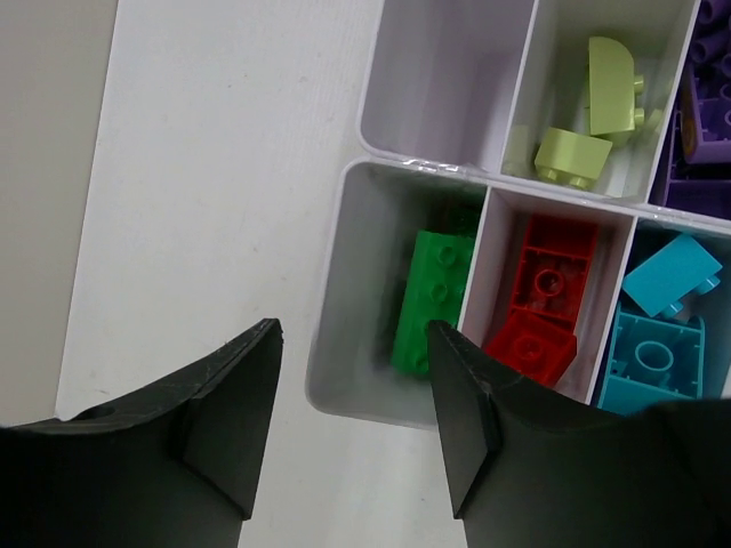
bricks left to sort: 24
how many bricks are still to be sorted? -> There are 24 bricks left to sort.
Give me the range from the camera to the dark green brick @ (434, 300). Report lengths in centimeters. -> 19.4 cm
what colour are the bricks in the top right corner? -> Purple
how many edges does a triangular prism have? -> 9 edges
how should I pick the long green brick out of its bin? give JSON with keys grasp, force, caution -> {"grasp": "pinch across the narrow sides", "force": "light to moderate", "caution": "it sits close to the divider, so avoid hitting the bin wall"}
Compute the depth difference, point (385, 498) minus point (372, 312). Report lengths in centimeters. -> 9.9 cm
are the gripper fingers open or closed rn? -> The gripper fingers are open, with a clear gap between them.
